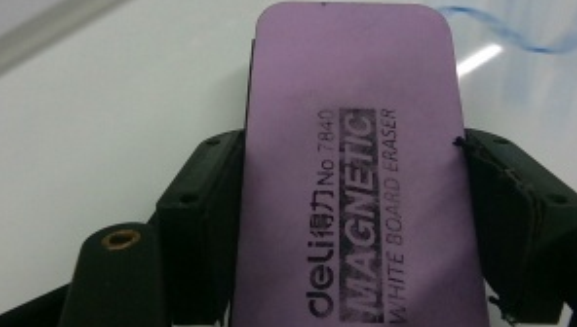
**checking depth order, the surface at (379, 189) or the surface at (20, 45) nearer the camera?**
the surface at (379, 189)

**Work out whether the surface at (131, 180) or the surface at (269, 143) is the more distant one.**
the surface at (131, 180)

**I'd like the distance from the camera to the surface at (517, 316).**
6.9 centimeters

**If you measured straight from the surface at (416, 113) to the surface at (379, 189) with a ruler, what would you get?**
1.9 centimeters

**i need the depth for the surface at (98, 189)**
13.9 centimeters

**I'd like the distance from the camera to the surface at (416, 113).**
8.8 centimeters

